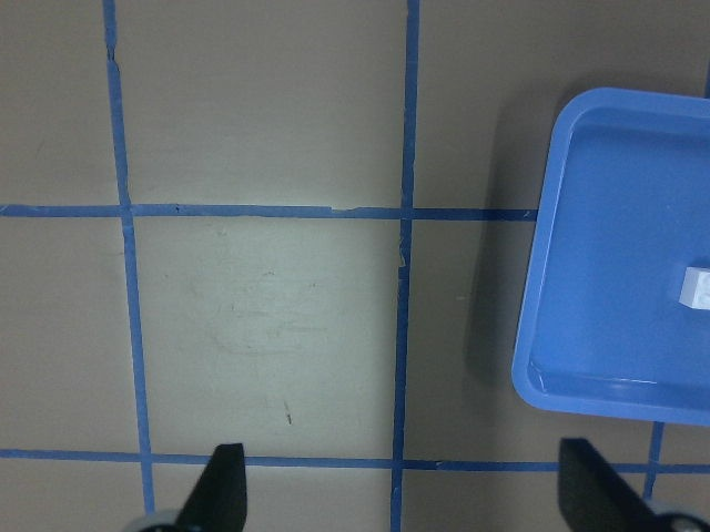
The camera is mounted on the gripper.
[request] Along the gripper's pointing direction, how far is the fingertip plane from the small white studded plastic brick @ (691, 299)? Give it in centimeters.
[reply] 28.1 cm
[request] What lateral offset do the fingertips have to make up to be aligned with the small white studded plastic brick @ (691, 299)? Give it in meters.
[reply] 0.270 m to the right
